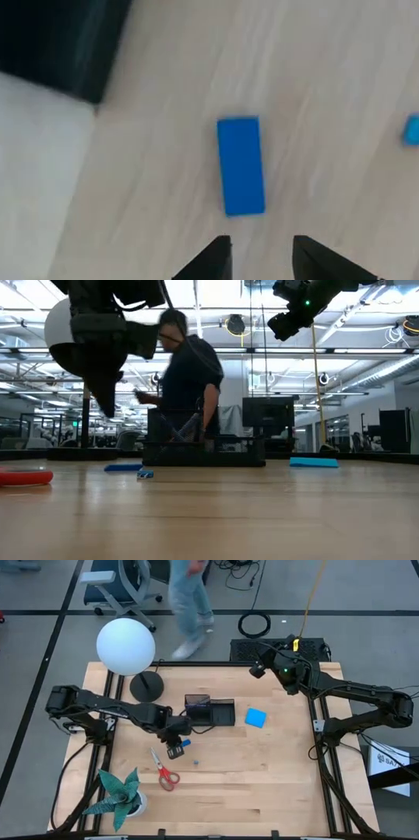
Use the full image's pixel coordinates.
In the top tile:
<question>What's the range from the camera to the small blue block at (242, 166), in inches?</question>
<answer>Its depth is about 6.7 in.</answer>
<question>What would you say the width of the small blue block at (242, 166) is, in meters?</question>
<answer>Maybe 0.021 m.</answer>
